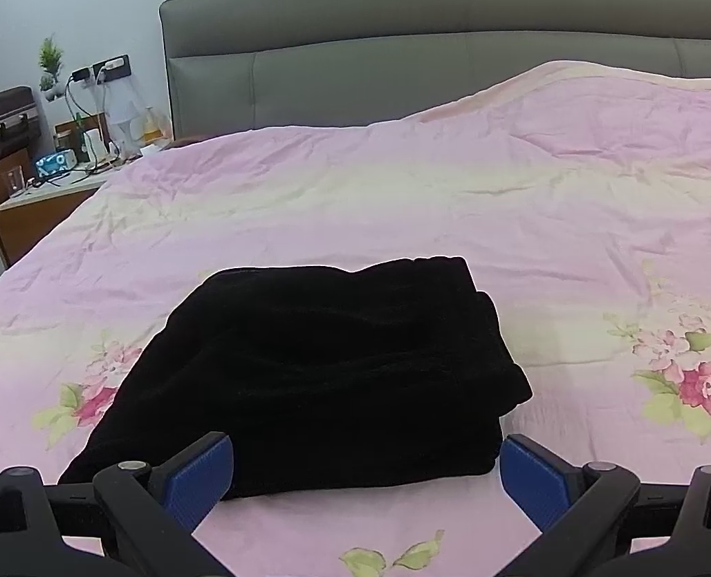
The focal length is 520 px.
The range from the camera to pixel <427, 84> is 1355 mm.
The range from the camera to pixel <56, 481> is 375 mm.
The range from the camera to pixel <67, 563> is 59 mm.
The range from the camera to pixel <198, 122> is 1540 mm.
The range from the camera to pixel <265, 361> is 418 mm.
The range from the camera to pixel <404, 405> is 350 mm.
